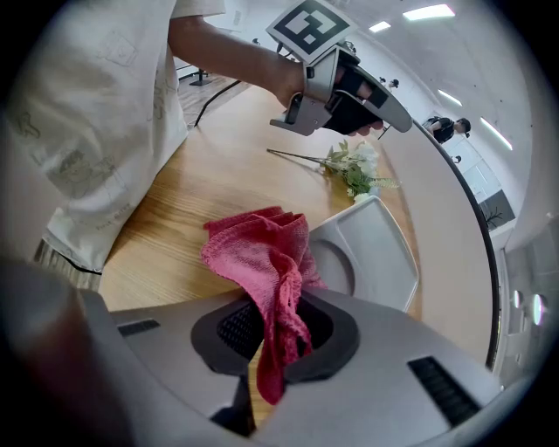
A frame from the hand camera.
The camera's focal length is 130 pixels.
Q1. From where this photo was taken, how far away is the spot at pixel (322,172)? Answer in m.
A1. Estimated at 0.34 m.

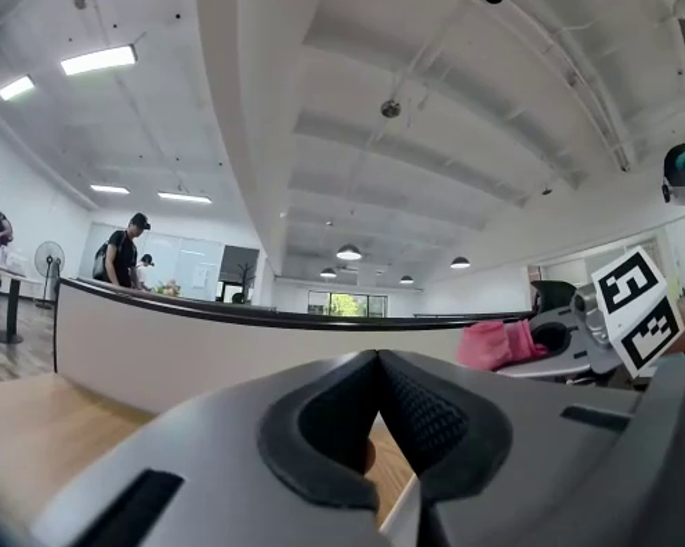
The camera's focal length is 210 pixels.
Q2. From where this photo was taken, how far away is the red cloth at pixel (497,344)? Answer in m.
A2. Estimated at 0.18 m.

